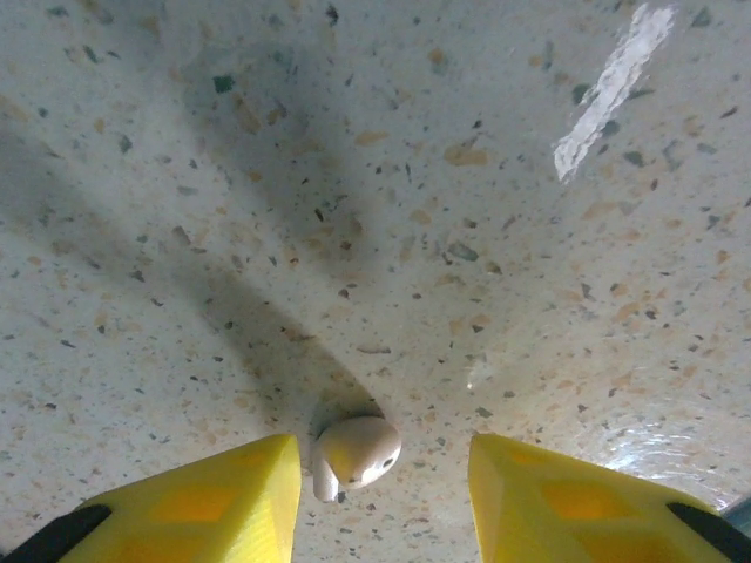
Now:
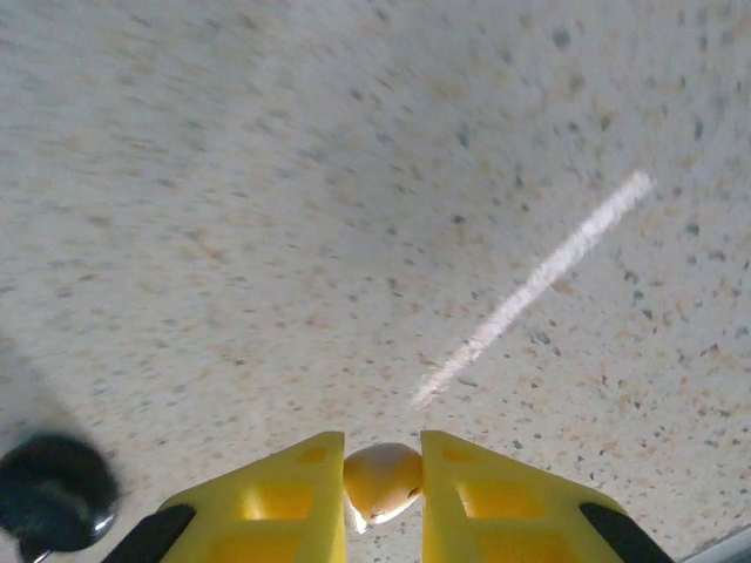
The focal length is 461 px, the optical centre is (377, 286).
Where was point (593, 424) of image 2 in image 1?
[587, 358]
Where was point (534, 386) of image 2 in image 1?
[477, 329]
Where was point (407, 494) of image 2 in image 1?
moved
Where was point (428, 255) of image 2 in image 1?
[210, 167]
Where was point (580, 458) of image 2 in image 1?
[581, 407]
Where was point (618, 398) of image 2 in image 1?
[618, 311]
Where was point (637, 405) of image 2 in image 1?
[651, 314]
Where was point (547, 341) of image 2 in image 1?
[473, 256]
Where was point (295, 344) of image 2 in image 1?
[104, 363]
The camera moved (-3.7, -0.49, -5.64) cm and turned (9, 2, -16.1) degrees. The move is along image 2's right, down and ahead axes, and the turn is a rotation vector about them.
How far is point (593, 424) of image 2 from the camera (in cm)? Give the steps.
Match in image 1: (587, 358)
Lens distortion: small
Without the rotation = (587, 358) rotated by (-9, -2, 16.1) degrees = (538, 488)
Shift in y = 488 - 424 = 64 px
Pixels from centre = 488 - 286 = 202 px
Depth = (focal length * move down - pixels from centre * move ahead) / shift = (461 * (-0.49) - 202 * (-5.64)) / 64 = (-225.89 - (-1139.28)) / 64 = 913.39 / 64 = 14.3 cm
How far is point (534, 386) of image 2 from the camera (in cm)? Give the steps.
Match in image 1: (477, 329)
Lens distortion: small
Without the rotation = (477, 329) rotated by (-9, -2, 16.1) degrees = (437, 427)
Shift in x = 437 - 534 = -97 px
Pixels from centre = 437 - 377 = 60 px
Depth = (focal length * move right - pixels from centre * move ahead) / shift = (461 * (-3.7) - 60 * (-5.64)) / (-97) = (-1705.7 - (-338.4)) / (-97) = -1367.3 / (-97) = 14.1 cm
